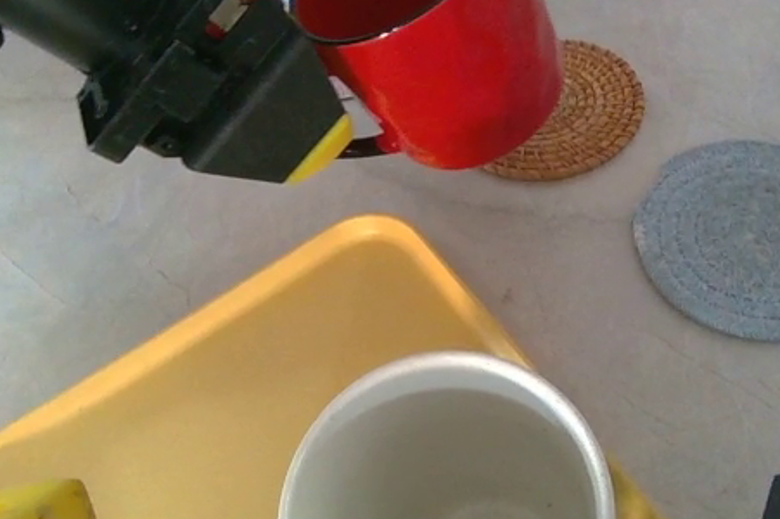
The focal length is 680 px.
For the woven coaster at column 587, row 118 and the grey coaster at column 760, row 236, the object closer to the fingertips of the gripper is the grey coaster.
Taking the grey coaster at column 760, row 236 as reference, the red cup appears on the left side in the photo.
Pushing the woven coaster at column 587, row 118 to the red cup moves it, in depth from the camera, closer
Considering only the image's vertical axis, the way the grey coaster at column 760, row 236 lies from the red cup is down.
